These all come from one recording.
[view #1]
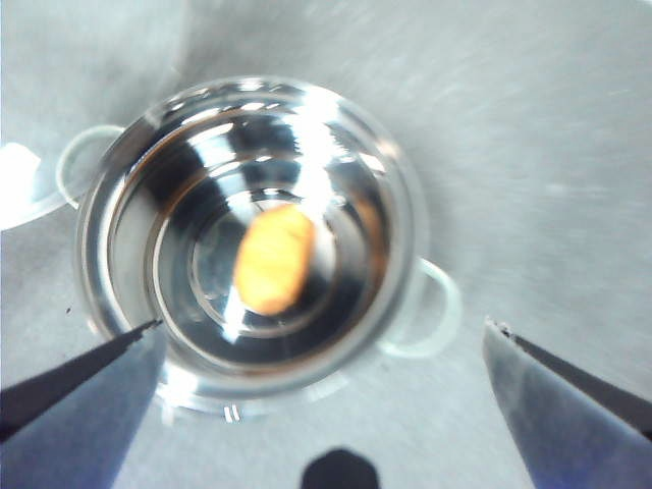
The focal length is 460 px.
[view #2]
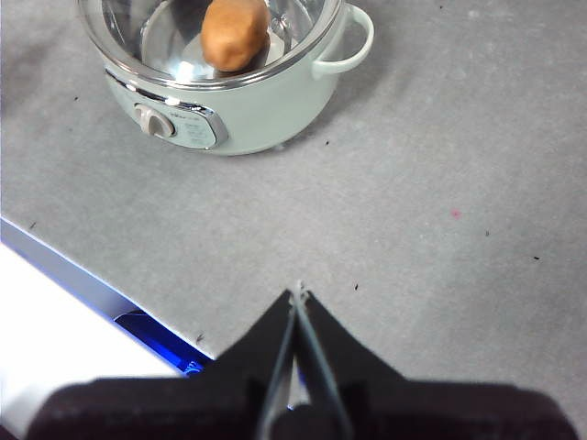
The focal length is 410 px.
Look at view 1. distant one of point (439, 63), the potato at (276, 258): Point (439, 63)
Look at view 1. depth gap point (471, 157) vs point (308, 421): 6.9 cm
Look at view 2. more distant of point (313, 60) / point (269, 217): Point (269, 217)
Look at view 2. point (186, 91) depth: 34.0 cm
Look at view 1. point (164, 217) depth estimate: 38.3 cm
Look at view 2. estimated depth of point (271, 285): 42.2 cm
